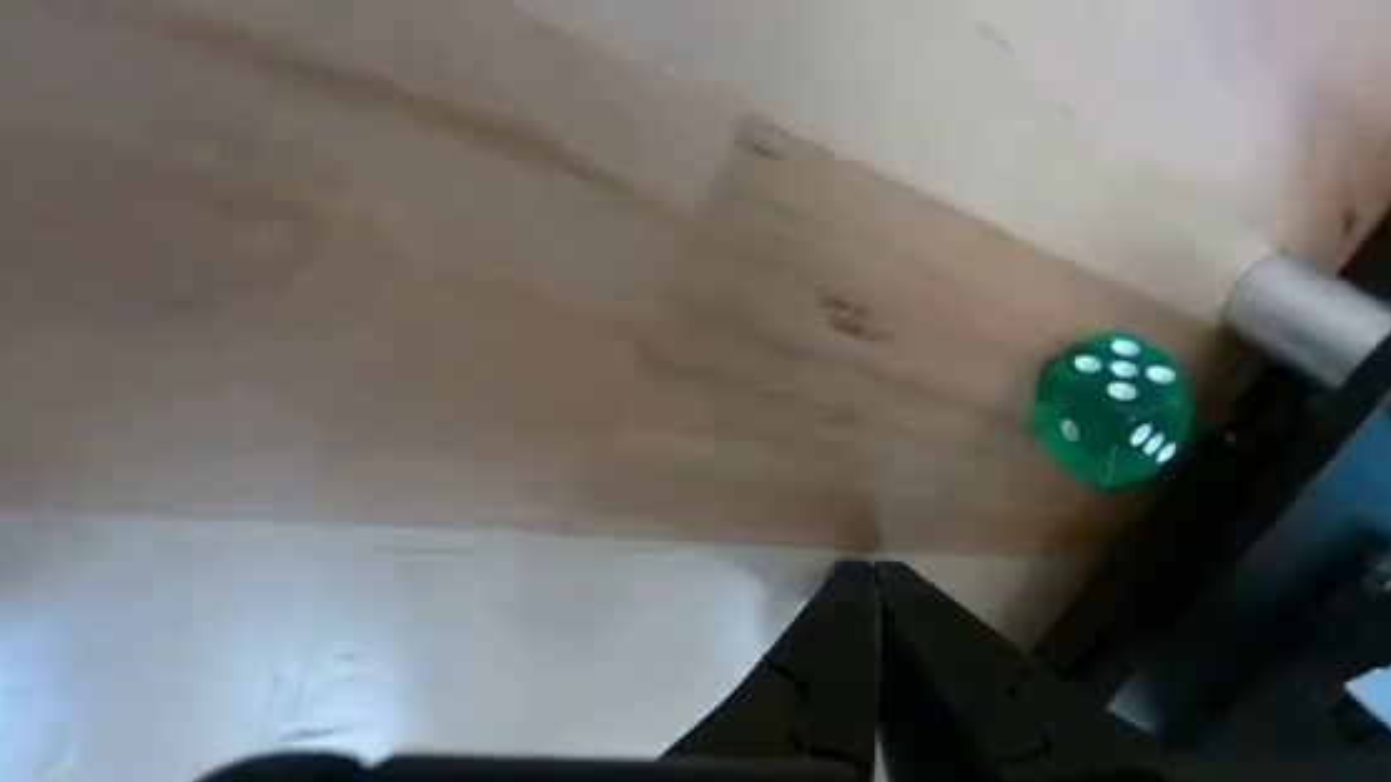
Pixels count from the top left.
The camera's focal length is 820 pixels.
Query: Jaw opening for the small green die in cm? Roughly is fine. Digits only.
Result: 2
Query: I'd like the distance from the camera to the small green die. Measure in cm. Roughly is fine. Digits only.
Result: 10
